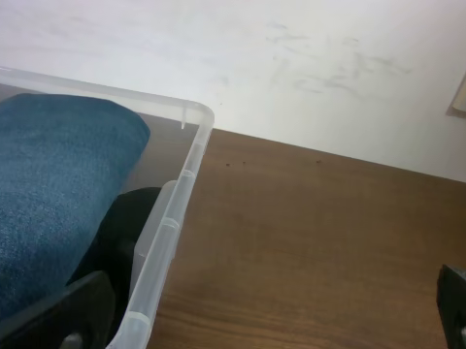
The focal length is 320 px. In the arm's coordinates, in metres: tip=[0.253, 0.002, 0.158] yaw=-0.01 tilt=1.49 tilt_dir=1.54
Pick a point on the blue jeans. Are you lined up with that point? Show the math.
Blue jeans: at (33, 184)
Spot straight below the gripper: below the picture
Offset right in the picture ≈ -0.127 m
Offset up in the picture ≈ 0.087 m
Picture right, in the arm's axes = (cos(yaw), sin(yaw)) = (cos(-0.01), sin(-0.01)) = (1.000, -0.010)
Picture up, in the arm's axes = (-sin(yaw), cos(yaw)) = (0.010, 1.000)
Move = offset right · picture right + offset up · picture up = -0.127 · (1.000, -0.010) + 0.087 · (0.010, 1.000) = (-0.126, 0.088) m
Target = tip + move = (0.253, 0.002) + (-0.126, 0.088) = (0.127, 0.090) m
Distance to move = √((-0.126)² + 0.088²) = 0.154 m
Lined up (within 0.02 m)? 0.154 ≥ 0.02, so no
